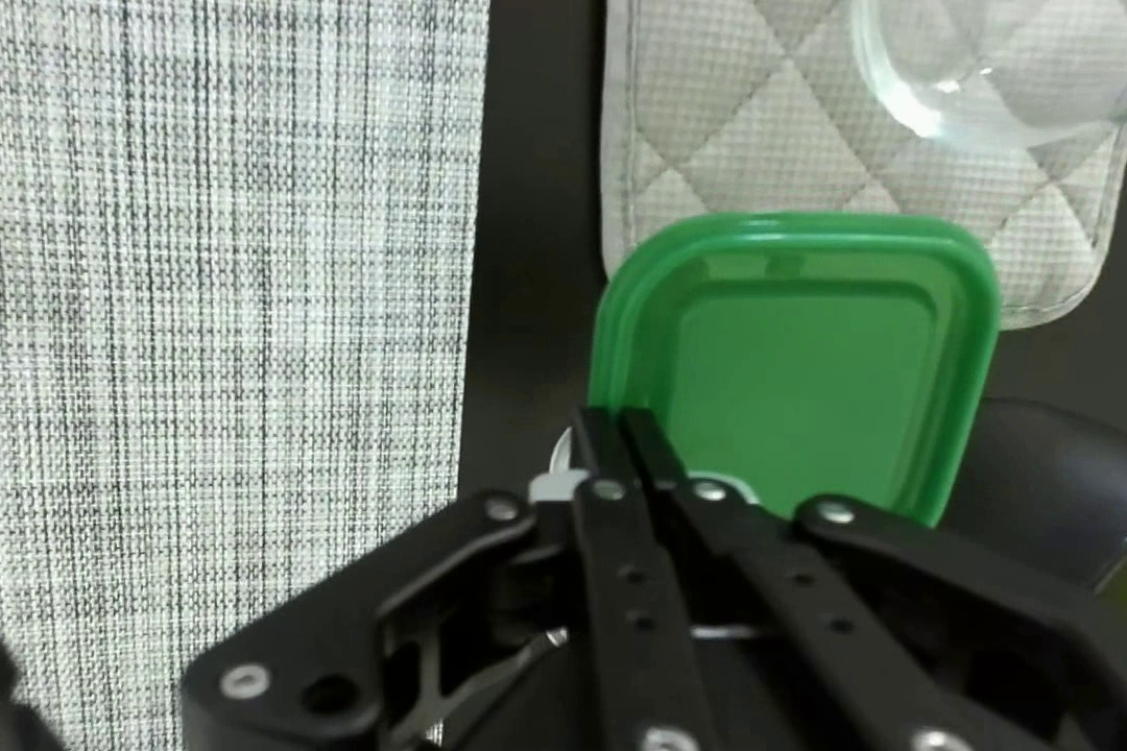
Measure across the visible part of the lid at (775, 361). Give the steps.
Real size ≈ 8.4 cm
Endpoints: (592, 351), (986, 373)
Size in pixels = √((986 − 592)² + (373 − 351)²) = 395 px
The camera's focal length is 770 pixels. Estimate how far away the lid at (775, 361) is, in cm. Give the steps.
Depth = focal length × real size ÷ size in pixels = 770 × 8.4 ÷ 395 = 16.4 cm
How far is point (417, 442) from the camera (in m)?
0.261
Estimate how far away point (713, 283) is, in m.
0.152
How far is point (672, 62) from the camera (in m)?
0.242
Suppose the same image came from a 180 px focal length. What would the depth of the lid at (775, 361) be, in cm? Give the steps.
Depth = focal length × real size ÷ size in pixels = 180 × 8.4 ÷ 395 = 3.8 cm
